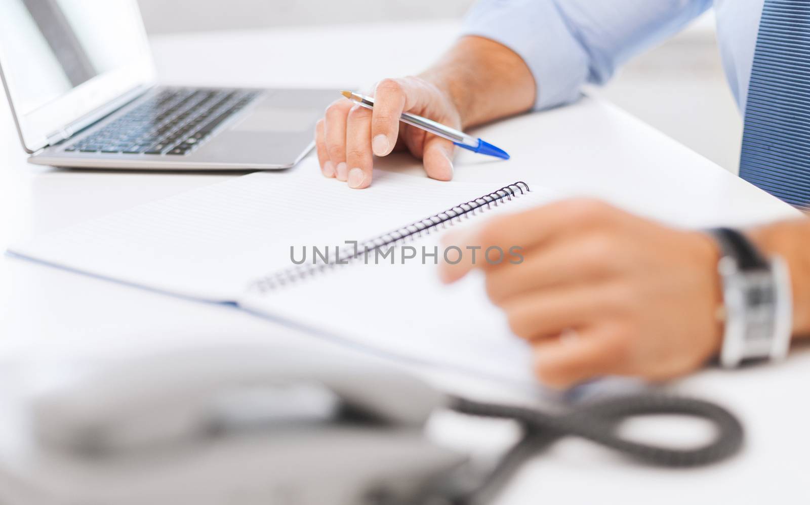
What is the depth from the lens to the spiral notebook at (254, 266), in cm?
112.0
